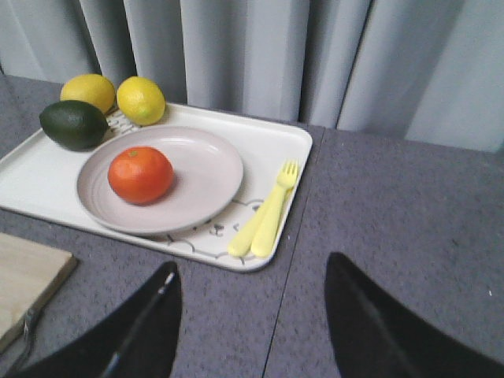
Is less or more of the orange seen at (140, 172) found on the photo's right half than on its left half?
(1) more
(2) less
2

Seen from the wrist camera, if the gripper carried a box over to the orange seen at (140, 172), which way would the gripper move, left or right?
(1) right
(2) left
2

